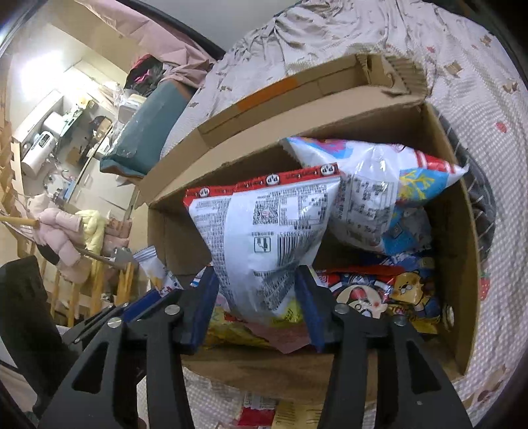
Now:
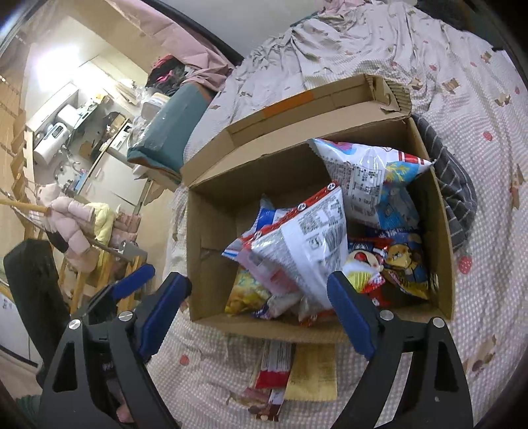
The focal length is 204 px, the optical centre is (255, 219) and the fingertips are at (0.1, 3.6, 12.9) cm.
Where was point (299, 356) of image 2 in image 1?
[283, 402]
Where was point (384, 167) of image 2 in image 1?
[397, 178]
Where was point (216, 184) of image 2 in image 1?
[177, 200]
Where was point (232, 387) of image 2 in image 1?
[219, 416]
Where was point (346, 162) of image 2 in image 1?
[337, 171]
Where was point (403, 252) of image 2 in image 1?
[413, 283]
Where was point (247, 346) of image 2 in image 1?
[228, 385]
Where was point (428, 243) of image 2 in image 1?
[445, 269]
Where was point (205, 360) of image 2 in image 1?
[190, 387]
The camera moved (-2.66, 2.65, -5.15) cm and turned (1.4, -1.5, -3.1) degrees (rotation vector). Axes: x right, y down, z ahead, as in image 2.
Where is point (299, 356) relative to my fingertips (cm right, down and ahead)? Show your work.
Match in image 1: (283, 402)
Lens distortion: too large to triangulate
Depth by eye: about 19.4 cm
Right of the camera: about 5.1 cm
Down from the camera: about 16.0 cm
From the fingertips = (right, down, depth) - fingertips = (5.1, 16.0, 19.4) - (0.1, 3.6, 12.9) = (5.0, 12.4, 6.5) cm
Between the fingers? no
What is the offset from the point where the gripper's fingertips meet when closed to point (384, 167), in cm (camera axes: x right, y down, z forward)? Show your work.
Match in image 1: (397, 178)
Lens distortion: too large to triangulate
Depth by eye: about 13.4 cm
Right of the camera: about 10.2 cm
Down from the camera: about -4.1 cm
From the fingertips = (right, down, depth) - fingertips = (10.2, -4.1, 13.4) - (0.1, 3.6, 12.9) = (10.1, -7.7, 0.5) cm
Between the fingers? no
